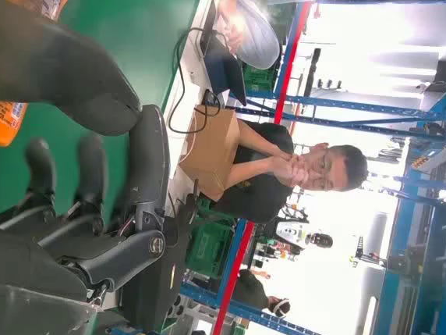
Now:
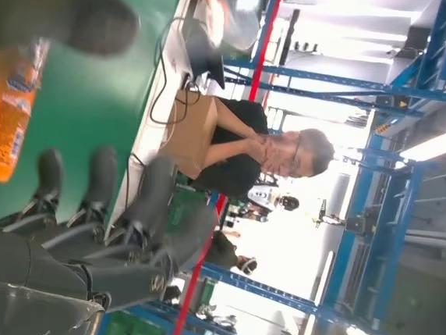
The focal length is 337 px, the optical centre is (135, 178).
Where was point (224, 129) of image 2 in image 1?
[247, 147]
